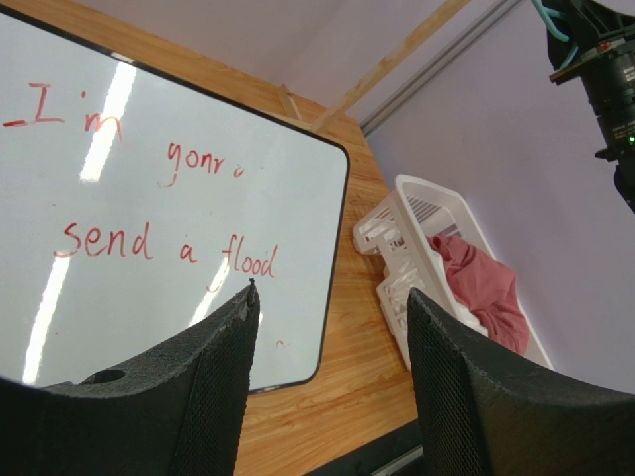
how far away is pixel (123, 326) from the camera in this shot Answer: That's 366 millimeters.
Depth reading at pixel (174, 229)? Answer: It's 391 millimeters away.
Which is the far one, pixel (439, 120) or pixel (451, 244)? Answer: Probably pixel (439, 120).
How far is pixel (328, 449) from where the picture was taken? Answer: The camera is 533 millimeters from pixel (328, 449).
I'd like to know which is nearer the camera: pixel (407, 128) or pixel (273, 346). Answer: Closer: pixel (273, 346)
